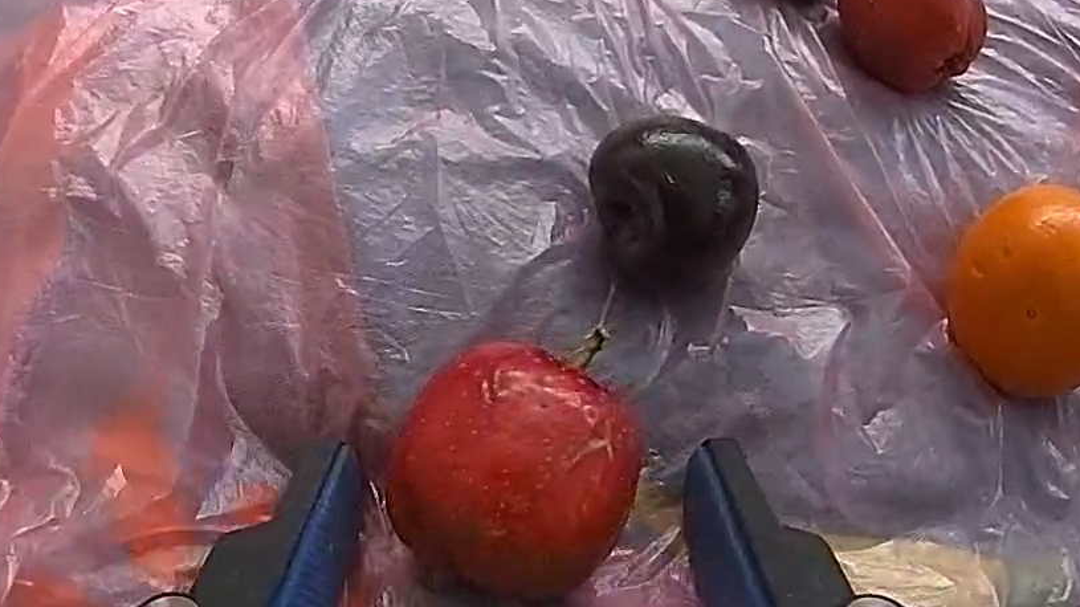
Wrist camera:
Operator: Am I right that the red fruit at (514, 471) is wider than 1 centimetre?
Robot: Yes.
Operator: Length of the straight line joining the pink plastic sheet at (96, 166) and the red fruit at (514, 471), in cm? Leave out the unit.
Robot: 8.9
